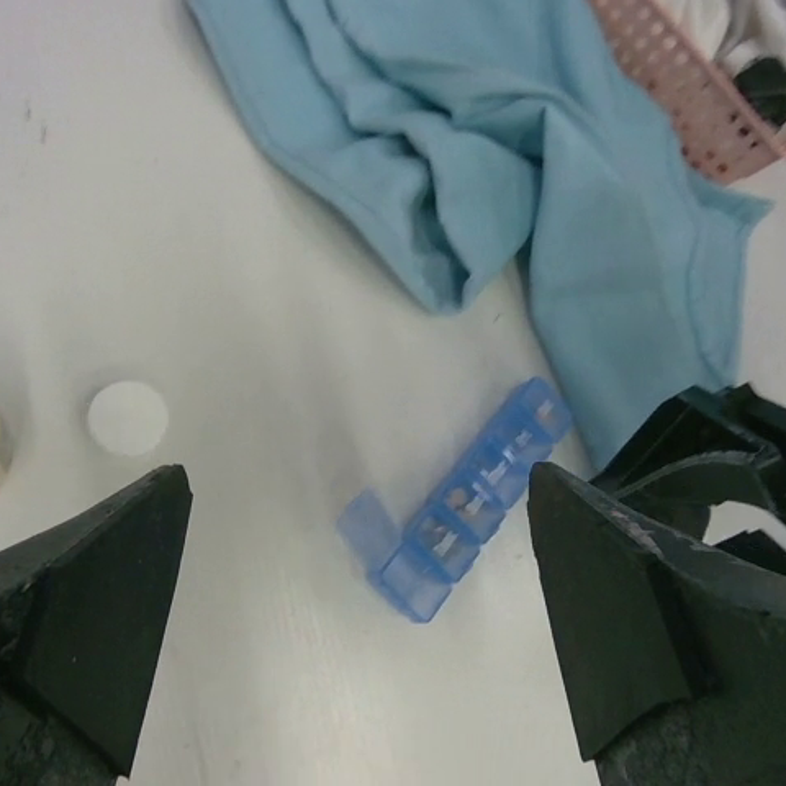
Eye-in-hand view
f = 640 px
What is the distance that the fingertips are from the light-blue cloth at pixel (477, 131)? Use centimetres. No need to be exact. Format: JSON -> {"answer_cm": 34}
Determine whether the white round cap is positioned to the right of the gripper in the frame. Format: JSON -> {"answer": false}
